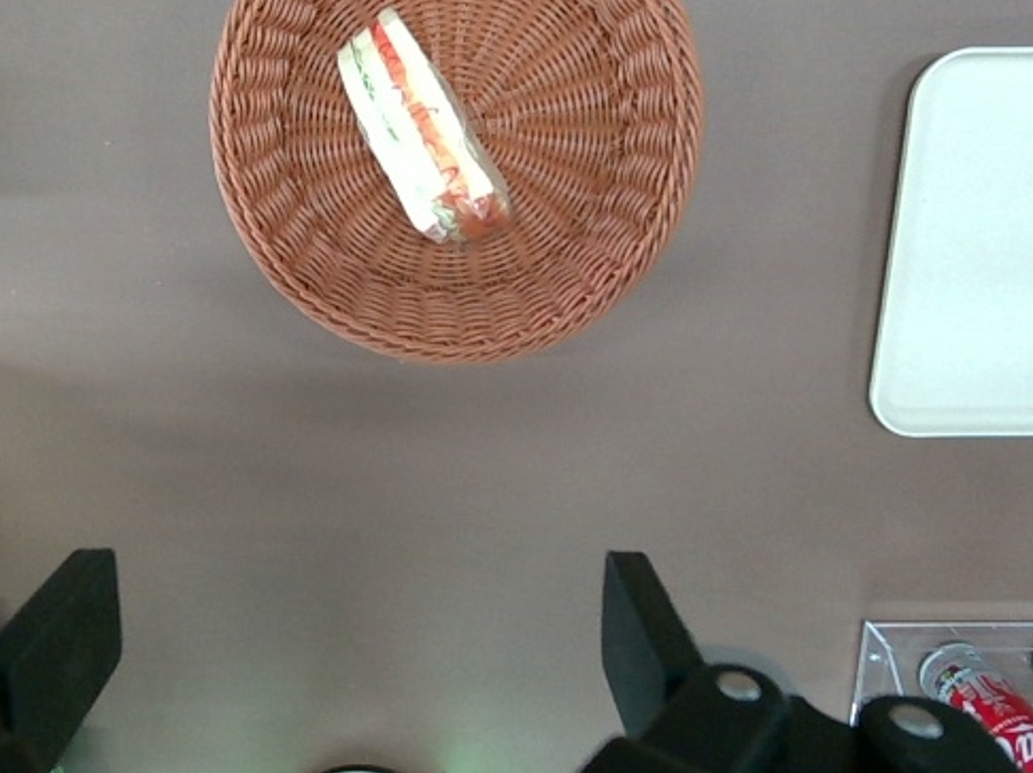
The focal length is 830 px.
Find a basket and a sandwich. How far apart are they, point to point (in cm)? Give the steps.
Basket: at (277, 226), depth ~ 52.5 cm
Sandwich: at (419, 130), depth ~ 44.8 cm
Offset across the image ~ 10.2 cm
Depth offset = 52.5 - 44.8 = 7.7 cm
Distance = sqrt(offset across the image**2 + depth offset**2) = sqrt(10.2**2 + 7.7**2) = 12.8 cm
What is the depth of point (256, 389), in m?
0.60
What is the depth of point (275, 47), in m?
0.50
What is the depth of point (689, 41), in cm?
47.0
